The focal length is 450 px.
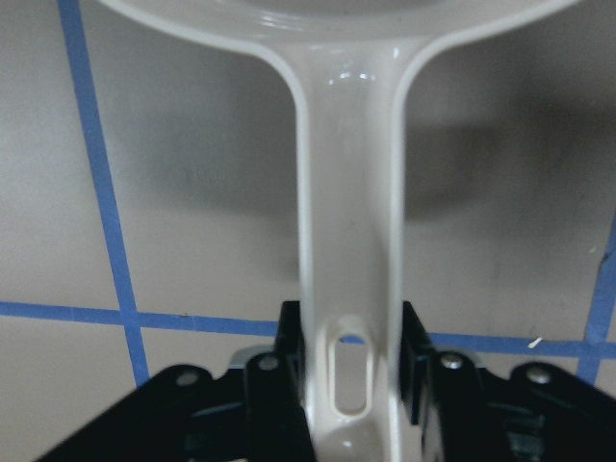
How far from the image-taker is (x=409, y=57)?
0.166 meters

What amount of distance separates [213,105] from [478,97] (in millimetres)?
115

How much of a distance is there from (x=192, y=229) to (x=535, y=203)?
0.162m

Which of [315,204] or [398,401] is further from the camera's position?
[315,204]

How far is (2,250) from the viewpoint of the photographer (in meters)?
0.246

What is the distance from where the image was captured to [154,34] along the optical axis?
0.636 feet

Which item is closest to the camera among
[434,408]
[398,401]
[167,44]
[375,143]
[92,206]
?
[434,408]

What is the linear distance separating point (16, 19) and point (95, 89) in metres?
0.045

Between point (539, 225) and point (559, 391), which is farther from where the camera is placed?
point (539, 225)

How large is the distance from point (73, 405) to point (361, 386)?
7.18 inches

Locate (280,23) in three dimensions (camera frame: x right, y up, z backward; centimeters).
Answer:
(-1.2, 8.0, -17.3)

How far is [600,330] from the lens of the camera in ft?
0.695

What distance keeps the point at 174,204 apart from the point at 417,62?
0.130 meters

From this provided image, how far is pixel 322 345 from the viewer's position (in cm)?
16.9

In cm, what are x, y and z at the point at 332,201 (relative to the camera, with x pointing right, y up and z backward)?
(0.8, 1.1, -17.4)

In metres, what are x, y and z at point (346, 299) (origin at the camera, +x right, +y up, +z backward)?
(0.013, -0.027, -0.174)

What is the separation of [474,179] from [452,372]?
114 millimetres

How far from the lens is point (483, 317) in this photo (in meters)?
0.218

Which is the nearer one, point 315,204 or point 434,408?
point 434,408

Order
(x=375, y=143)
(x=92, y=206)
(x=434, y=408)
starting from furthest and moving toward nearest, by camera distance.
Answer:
(x=92, y=206), (x=375, y=143), (x=434, y=408)

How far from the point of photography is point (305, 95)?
0.550 ft

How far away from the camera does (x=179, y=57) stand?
196mm

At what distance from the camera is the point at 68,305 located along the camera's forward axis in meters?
0.252
